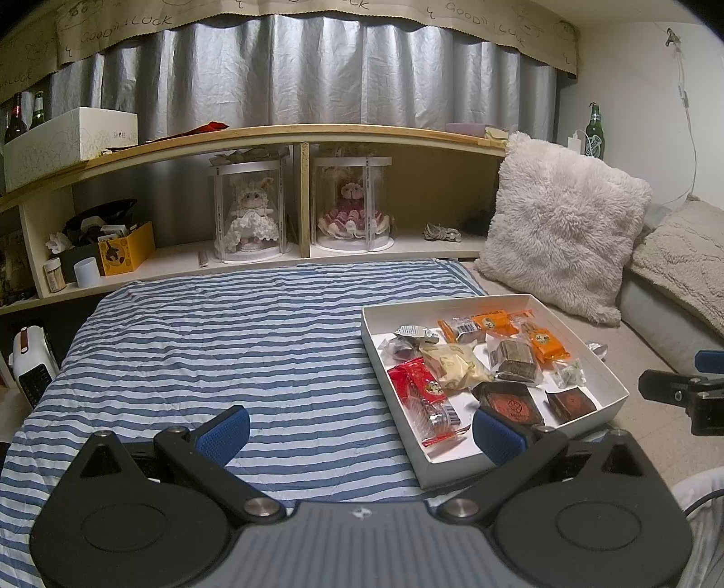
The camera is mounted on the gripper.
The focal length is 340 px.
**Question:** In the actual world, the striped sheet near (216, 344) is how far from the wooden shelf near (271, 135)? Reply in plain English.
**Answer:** About 410 mm, straight-line.

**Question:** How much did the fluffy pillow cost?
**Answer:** Can't tell from the photo.

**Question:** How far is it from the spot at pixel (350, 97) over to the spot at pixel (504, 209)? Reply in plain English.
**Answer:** I get 560 mm.

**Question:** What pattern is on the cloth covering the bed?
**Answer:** It has blue and white stripes.

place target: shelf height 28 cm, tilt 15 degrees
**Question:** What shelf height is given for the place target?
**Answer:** The shelf height given is 28 cm.

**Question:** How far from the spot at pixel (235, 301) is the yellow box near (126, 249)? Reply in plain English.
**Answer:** Just about 375 mm.

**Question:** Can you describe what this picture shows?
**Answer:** A robot's gripper is in front of a bed with a white box of packaged items on it, with shelves holding two dolls or stuffed toys in clear cases behind and a fluffy pillow to the right.

